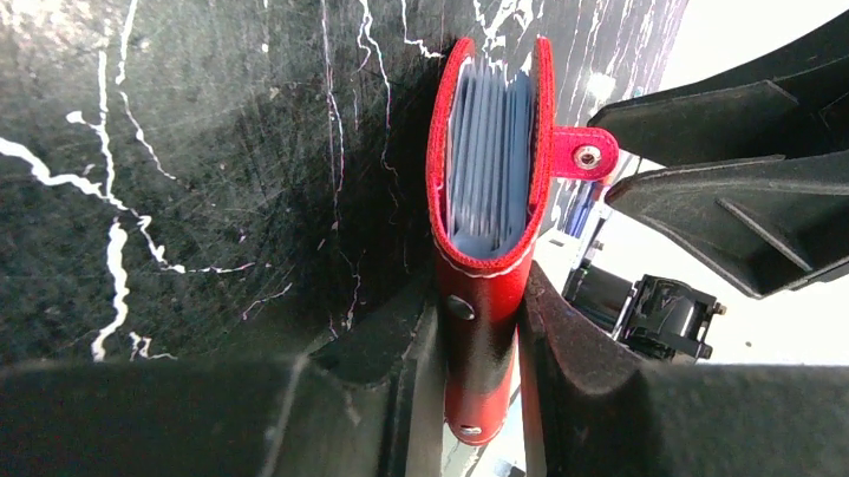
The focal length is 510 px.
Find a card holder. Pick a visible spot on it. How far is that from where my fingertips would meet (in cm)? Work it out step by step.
Where the fingertips would meet: at (483, 265), depth ≈ 14.9 cm
Card holder: at (502, 149), depth ≈ 11.1 cm
Ahead = object depth - fingertip depth = 11.1 - 14.9 = -3.8 cm
Right of the fingertips ≈ 0.5 cm
Down from the fingertips ≈ -3.0 cm
Distance = √(ahead² + right² + down²) = √((-3.8)² + 0.5² + (-3.0)²) = 4.9 cm
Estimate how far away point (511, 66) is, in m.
0.182
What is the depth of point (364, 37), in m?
0.103
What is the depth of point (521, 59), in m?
0.187
